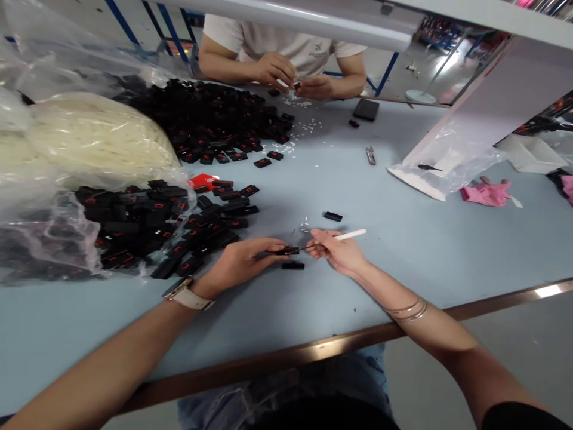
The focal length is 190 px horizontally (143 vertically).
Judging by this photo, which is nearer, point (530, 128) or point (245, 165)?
point (245, 165)

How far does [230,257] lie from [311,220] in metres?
0.177

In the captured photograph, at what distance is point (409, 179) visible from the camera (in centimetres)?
44.8

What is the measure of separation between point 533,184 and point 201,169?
104.8 centimetres

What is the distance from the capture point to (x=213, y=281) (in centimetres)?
28.8

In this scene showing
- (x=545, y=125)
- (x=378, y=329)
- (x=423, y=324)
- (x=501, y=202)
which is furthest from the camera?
(x=545, y=125)

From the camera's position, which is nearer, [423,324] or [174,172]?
[423,324]

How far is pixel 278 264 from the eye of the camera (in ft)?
1.086

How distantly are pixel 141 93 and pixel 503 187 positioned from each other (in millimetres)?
975

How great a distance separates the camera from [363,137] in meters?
0.559

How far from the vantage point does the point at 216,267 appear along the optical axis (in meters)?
0.293

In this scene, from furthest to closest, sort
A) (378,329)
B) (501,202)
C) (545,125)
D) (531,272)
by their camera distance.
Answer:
1. (545,125)
2. (501,202)
3. (531,272)
4. (378,329)

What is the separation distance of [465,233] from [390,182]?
0.802 feet

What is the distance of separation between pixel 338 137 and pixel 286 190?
30.2 centimetres

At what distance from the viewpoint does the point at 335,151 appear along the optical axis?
0.514m

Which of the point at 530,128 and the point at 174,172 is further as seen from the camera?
the point at 530,128

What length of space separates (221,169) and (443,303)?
1.945 ft

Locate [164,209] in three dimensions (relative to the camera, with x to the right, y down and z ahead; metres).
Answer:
(-0.198, -0.014, 0.379)

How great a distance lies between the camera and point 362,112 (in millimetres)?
622

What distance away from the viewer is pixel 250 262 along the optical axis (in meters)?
0.293

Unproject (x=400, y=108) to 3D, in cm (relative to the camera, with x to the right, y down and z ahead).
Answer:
(45.3, -57.0, 66.6)

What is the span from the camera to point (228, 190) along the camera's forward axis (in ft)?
1.446

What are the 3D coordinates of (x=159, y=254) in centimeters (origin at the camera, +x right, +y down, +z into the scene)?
(-19.2, 8.1, 35.6)
